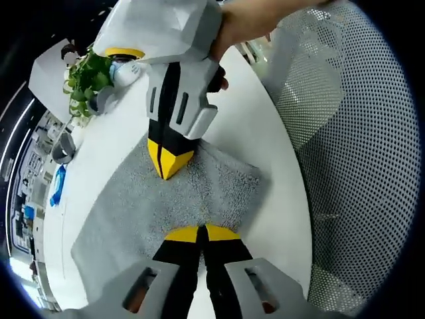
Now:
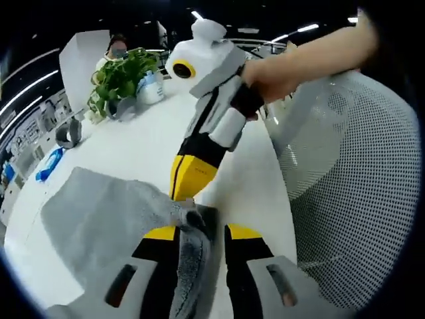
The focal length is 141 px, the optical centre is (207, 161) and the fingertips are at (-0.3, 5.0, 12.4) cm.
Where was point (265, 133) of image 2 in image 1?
[255, 80]
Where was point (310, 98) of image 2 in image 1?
[296, 33]
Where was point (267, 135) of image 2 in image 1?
[259, 80]
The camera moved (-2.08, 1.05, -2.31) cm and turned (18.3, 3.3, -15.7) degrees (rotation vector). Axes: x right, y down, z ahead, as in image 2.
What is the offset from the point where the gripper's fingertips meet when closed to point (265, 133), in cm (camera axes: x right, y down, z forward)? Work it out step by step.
In image 1: (255, 80)
Lens distortion: too large to triangulate
Depth ≈ 28.7 cm
Right of the camera ≈ 12.6 cm
Down from the camera ≈ -6.1 cm
Offset = (right, down, depth) − fingertips = (12.6, -6.1, 28.7) − (-0.3, 5.0, 12.4) = (12.9, -11.1, 16.3) cm
Between the fingers? no
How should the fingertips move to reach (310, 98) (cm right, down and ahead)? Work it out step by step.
In image 1: (296, 33)
Lens distortion: too large to triangulate
Depth ≈ 17.5 cm
Right of the camera ≈ 17.6 cm
Down from the camera ≈ -10.9 cm
Offset = (right, down, depth) − fingertips = (17.6, -10.9, 17.5) − (-0.3, 5.0, 12.4) = (17.9, -15.9, 5.1) cm
Between the fingers? no
